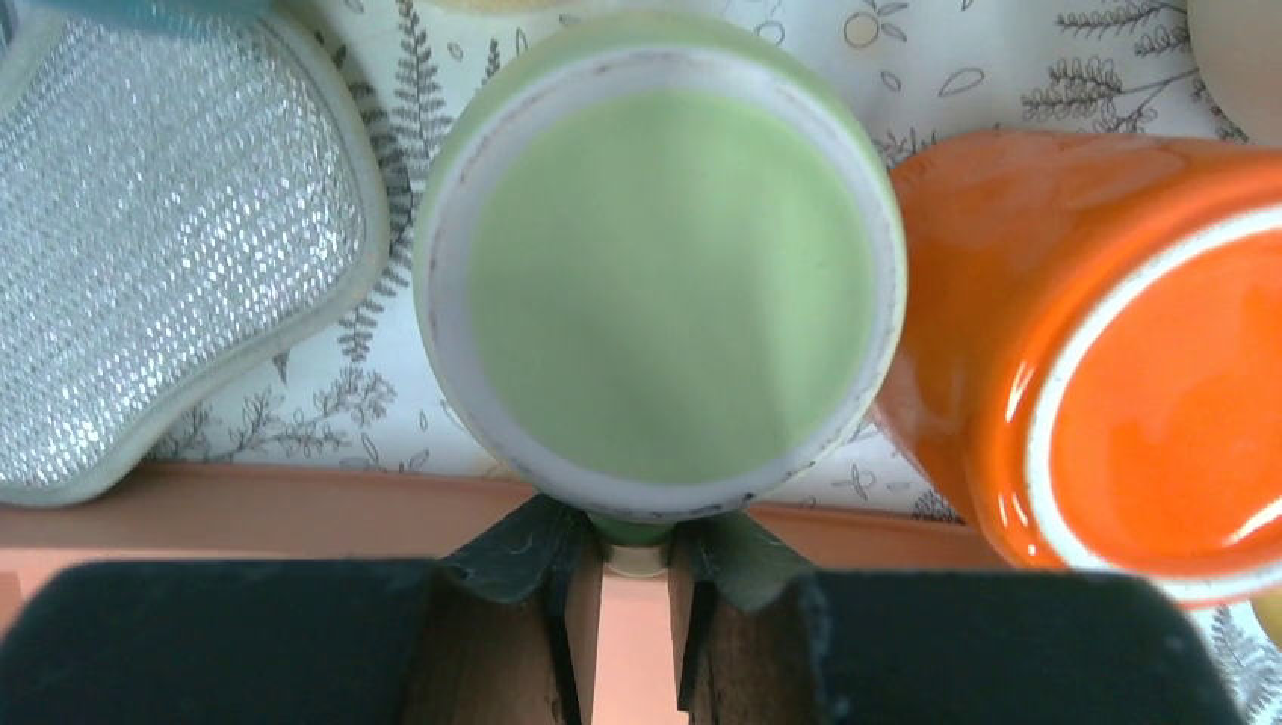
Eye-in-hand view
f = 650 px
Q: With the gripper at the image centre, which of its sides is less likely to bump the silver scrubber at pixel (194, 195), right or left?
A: right
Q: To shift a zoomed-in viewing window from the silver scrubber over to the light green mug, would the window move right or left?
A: right
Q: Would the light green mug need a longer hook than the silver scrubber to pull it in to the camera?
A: no
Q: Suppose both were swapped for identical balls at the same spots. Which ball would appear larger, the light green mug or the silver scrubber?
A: the light green mug
